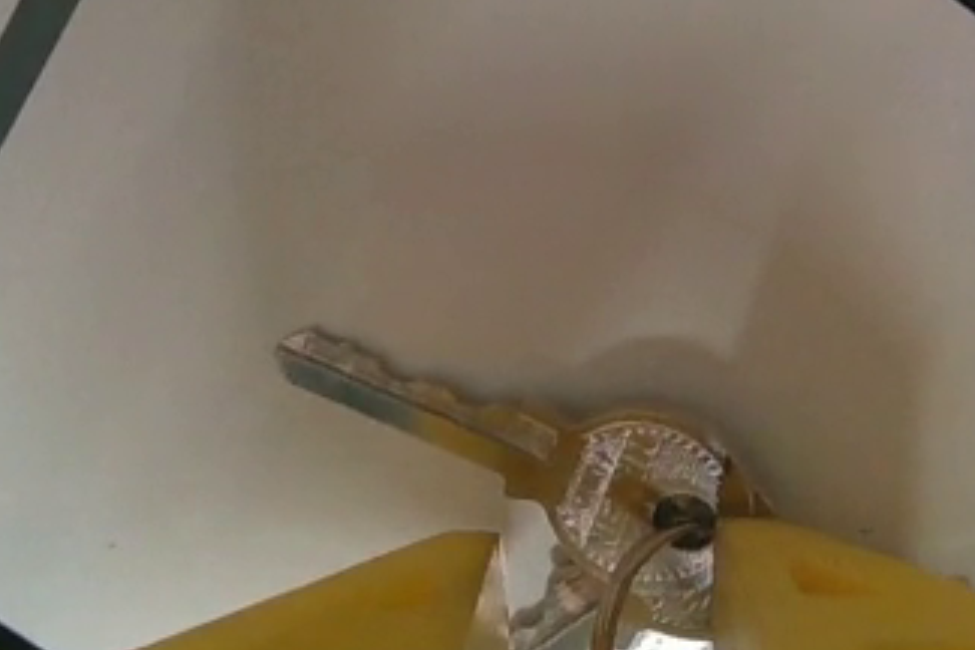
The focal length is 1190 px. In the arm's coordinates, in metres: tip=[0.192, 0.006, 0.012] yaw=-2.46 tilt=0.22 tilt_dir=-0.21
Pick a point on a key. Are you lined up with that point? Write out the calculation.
Key: pixel (434, 407)
Where the gripper would land: (613, 557)
Error right in the image ≈ -0.015 m
Error up in the image ≈ 0.012 m
Image right, in the arm's axes = (cos(yaw), sin(yaw)) = (cos(-2.46), sin(-2.46)) = (-0.777, -0.630)
Image up, in the arm's axes = (-sin(yaw), cos(yaw)) = (0.630, -0.777)
Move = error right × image right + error up × image up = -0.015 × (-0.777, -0.630) + 0.012 × (0.630, -0.777) = (0.019, 0.000) m
Target = tip + move = (0.192, 0.006) + (0.019, 0.000) = (0.211, 0.006) m
Length of the move = √(0.019² + 0.000²) = 0.019 m
Lined up (within 0.02 m)? 0.019 < 0.02, so yes
